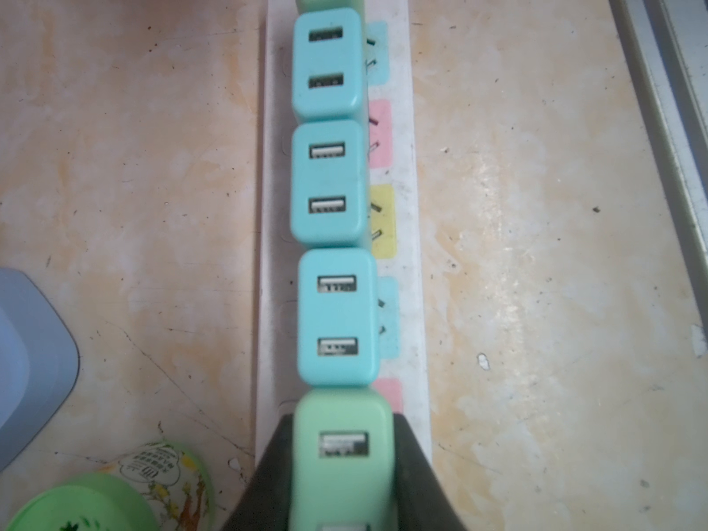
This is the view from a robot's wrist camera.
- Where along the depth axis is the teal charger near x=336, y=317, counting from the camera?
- 8.5 centimetres
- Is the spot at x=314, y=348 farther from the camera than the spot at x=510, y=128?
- no
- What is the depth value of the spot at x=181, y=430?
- 16.5 centimetres
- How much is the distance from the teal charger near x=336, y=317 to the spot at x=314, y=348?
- 1.0 centimetres
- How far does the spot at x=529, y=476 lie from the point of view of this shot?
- 14.9 centimetres
